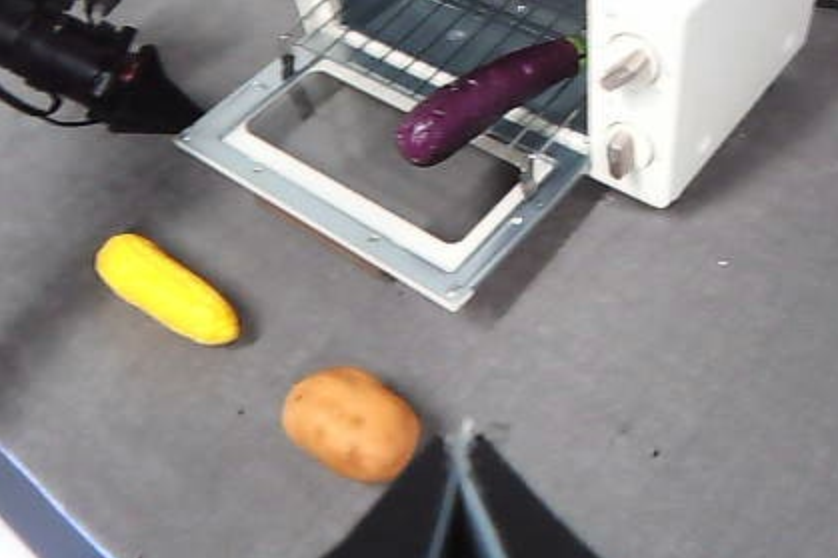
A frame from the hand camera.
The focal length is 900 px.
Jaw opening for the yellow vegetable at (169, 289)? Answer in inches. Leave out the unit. 1.7
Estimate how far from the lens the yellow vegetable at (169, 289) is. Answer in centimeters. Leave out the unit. 64.1
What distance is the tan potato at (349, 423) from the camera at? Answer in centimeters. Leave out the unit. 54.3
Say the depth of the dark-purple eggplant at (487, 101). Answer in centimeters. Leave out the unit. 60.2
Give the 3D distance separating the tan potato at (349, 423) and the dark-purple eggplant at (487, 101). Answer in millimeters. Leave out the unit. 231
